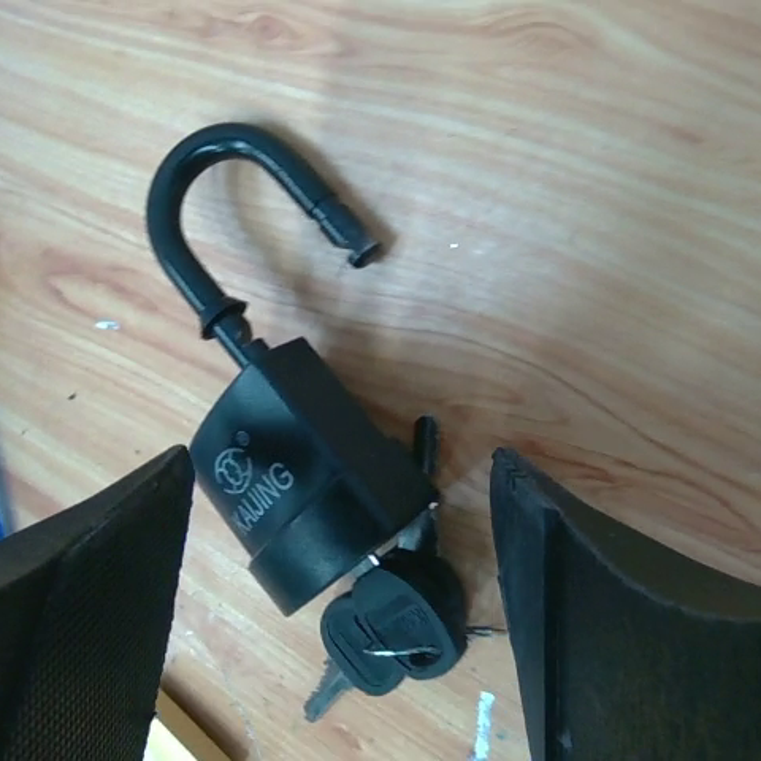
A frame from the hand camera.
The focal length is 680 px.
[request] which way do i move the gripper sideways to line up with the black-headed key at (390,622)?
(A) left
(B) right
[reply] (B) right
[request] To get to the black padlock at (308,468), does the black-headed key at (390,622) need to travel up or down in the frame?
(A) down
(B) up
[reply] (B) up
